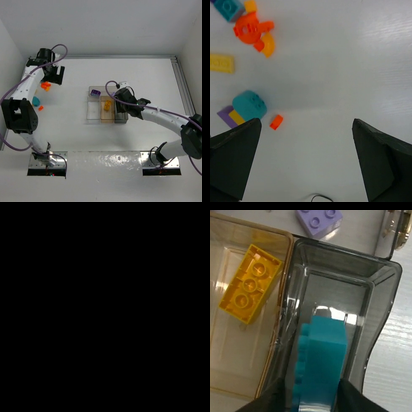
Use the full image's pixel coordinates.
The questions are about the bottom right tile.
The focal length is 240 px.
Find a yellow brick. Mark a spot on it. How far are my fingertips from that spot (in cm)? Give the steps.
Where the fingertips would meet: pixel (311, 383), depth: about 14.9 cm
Yellow brick: pixel (250, 283), depth: about 21.5 cm
Forward = object depth - fingertip depth = 21.5 - 14.9 = 6.6 cm
Right of the fingertips: about -5.5 cm
Down from the fingertips: about -8.0 cm
Distance = sqrt(forward^2 + right^2 + down^2) = sqrt(6.6^2 + (-5.5)^2 + (-8.0)^2) = 11.7 cm
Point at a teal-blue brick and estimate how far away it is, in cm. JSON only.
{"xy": [320, 369], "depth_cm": 13.3}
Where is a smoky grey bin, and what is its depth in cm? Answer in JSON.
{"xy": [371, 278], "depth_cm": 22.0}
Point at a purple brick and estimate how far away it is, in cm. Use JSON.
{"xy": [318, 213], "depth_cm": 20.6}
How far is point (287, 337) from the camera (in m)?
0.229
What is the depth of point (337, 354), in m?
0.128
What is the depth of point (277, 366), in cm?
21.1
